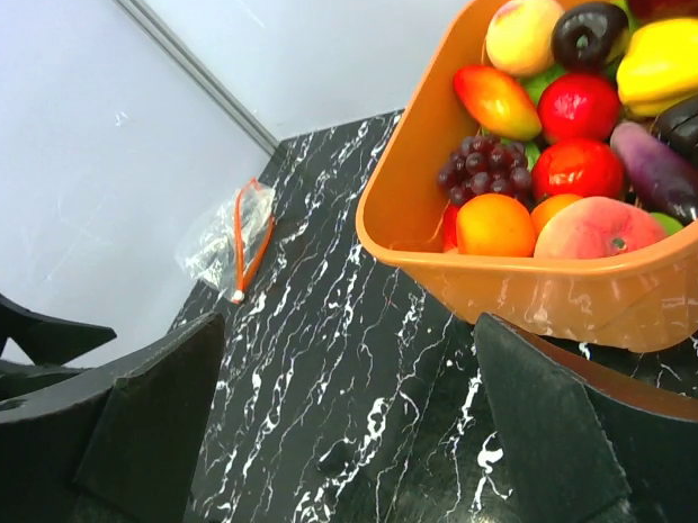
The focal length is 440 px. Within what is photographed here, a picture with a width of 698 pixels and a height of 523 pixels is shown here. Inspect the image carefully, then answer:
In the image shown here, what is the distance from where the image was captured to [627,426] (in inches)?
2.64

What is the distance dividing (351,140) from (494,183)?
1.577ft

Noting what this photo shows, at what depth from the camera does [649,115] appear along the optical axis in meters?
0.414

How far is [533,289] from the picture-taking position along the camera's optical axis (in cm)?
30.4

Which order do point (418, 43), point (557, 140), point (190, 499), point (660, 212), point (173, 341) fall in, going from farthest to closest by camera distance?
point (418, 43) → point (190, 499) → point (557, 140) → point (660, 212) → point (173, 341)

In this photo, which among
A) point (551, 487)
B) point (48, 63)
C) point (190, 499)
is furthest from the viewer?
point (48, 63)

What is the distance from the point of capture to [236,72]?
0.896 m

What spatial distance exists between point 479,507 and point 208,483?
0.361m

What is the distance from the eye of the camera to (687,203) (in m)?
0.333

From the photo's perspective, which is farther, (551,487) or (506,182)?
(506,182)

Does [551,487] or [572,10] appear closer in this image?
[551,487]

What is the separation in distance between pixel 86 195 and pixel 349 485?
67.6 cm

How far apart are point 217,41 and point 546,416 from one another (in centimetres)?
91.2

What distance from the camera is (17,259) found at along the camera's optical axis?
71.8 cm

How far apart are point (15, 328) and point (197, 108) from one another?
63.0cm

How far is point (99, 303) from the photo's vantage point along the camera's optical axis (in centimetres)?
80.3

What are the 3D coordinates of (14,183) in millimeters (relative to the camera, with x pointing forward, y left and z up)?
(714, 543, 126)

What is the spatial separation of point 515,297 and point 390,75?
0.540 meters

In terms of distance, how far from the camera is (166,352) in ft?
0.350

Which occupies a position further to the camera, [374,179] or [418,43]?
[418,43]

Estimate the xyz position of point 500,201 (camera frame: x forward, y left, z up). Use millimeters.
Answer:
(351, -121, 48)

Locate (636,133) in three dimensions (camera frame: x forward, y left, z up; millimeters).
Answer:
(401, -265, 118)

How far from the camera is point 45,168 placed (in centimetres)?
74.3
